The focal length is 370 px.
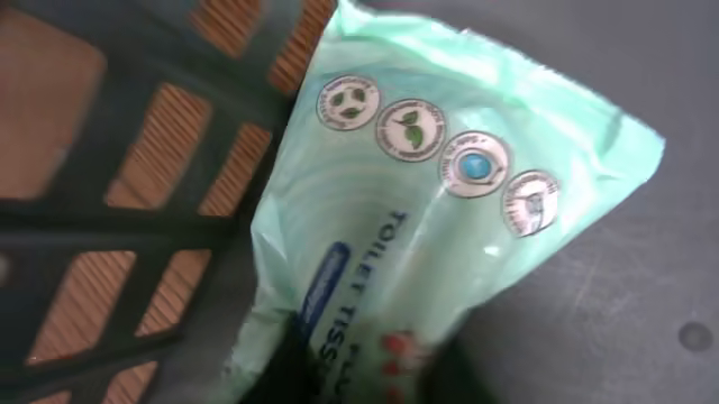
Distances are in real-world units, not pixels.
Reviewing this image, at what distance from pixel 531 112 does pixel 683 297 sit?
6.4cm

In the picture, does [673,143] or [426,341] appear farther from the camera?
[673,143]

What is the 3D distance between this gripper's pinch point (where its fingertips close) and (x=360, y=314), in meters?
0.028

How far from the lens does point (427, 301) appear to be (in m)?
0.070

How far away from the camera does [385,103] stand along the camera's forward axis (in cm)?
7.7

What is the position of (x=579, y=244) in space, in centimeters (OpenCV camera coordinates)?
(5.9, 1.1, 9.8)

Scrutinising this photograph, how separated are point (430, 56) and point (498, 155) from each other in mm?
28

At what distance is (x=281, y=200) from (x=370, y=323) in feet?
0.104

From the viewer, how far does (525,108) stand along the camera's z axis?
0.079 metres

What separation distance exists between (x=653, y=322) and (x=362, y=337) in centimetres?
7.9

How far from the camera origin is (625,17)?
96 mm

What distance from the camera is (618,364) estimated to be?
0.094 metres

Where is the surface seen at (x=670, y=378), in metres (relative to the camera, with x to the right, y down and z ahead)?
(0.078, 0.044, 0.091)

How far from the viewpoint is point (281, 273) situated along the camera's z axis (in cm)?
7.7

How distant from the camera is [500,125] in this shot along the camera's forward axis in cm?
7.5

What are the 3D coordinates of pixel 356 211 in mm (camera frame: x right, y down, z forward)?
(-1, 2, 73)

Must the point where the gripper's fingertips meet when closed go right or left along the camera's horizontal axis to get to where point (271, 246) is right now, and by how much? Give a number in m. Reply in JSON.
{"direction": "left", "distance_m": 0.018}

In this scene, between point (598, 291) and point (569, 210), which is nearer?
point (569, 210)

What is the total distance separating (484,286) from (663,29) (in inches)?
3.38

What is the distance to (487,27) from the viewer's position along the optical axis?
0.106m

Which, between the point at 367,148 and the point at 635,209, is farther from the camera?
the point at 635,209

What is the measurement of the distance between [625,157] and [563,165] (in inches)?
0.57

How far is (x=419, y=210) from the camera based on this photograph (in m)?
0.071

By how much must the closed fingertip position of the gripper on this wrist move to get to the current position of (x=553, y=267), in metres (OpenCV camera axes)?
(0.053, -0.016, 0.004)
